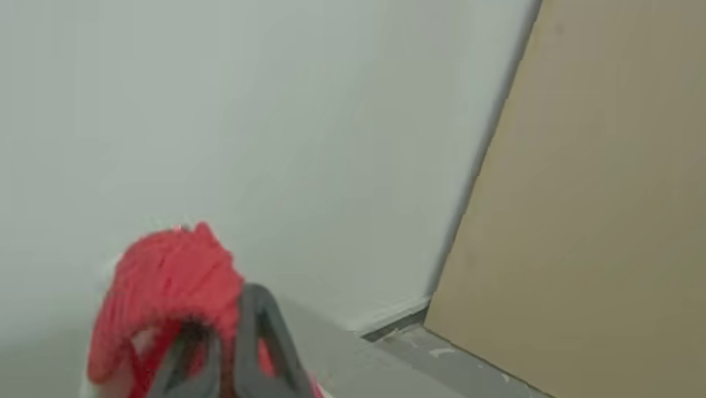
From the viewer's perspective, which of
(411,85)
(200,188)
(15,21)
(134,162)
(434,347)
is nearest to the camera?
(15,21)

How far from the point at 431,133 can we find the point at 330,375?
29.53 inches

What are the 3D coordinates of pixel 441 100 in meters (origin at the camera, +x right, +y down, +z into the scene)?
(0.156, -0.178, 1.183)

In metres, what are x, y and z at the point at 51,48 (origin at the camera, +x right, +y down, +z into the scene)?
(-0.278, -0.143, 0.520)

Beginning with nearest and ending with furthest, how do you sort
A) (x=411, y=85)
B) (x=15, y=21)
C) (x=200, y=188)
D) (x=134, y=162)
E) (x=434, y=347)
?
(x=15, y=21), (x=134, y=162), (x=200, y=188), (x=411, y=85), (x=434, y=347)

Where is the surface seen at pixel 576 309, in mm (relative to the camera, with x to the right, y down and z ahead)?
(463, 238, 1332)

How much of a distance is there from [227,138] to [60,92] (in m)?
0.243

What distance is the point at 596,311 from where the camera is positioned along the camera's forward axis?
1.311 m

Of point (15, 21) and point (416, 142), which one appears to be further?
point (416, 142)

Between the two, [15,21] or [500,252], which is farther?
[500,252]

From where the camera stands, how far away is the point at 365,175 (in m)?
1.049

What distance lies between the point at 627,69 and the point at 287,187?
73.4 centimetres

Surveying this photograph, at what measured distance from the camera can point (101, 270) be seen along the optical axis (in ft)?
2.072

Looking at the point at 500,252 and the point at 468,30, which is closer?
the point at 468,30

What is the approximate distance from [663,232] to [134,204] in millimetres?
1019

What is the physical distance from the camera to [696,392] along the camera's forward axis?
48.25 inches

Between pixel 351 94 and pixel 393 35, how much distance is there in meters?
0.119

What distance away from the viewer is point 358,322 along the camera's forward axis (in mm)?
1213

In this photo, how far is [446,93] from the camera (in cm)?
118.9

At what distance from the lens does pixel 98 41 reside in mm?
559

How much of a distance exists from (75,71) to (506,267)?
3.560 ft

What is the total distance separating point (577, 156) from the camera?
1311 mm

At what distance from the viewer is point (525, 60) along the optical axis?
134.7 cm
